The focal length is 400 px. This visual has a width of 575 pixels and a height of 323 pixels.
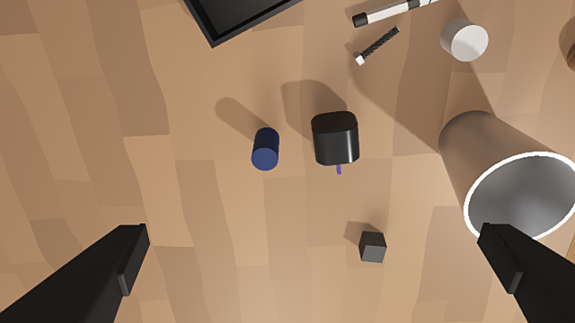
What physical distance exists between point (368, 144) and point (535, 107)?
0.548ft

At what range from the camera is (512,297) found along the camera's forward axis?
1.756 feet

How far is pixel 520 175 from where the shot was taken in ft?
1.25

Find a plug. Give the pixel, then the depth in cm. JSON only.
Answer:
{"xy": [335, 138], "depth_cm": 36.9}

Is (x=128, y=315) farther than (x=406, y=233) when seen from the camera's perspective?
Yes

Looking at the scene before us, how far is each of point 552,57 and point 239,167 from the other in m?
0.32

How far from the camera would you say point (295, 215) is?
0.47 meters

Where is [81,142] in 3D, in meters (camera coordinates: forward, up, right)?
(0.424, 0.020, -0.218)

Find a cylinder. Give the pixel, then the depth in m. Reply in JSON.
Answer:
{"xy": [265, 149], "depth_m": 0.375}

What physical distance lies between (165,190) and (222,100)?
132 mm

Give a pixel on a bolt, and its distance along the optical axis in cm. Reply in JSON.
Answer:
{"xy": [375, 46], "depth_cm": 36.2}

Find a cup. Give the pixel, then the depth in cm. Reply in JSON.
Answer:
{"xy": [513, 185], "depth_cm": 38.2}

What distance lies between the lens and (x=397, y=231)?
48.1cm

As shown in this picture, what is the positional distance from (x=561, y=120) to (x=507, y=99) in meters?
0.07

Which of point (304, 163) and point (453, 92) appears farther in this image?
point (304, 163)

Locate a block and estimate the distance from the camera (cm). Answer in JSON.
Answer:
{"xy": [372, 247], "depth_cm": 46.0}

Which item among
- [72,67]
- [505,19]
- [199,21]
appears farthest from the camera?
[72,67]

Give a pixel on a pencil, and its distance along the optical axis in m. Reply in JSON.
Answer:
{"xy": [387, 11], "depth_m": 0.345}

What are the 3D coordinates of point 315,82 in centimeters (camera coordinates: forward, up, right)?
(38.8, 7.6, 2.7)

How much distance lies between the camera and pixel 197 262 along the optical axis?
0.51 m

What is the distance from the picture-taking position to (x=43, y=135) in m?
0.42

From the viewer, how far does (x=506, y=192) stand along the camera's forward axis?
0.38m

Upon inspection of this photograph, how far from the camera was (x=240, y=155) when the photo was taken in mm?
430
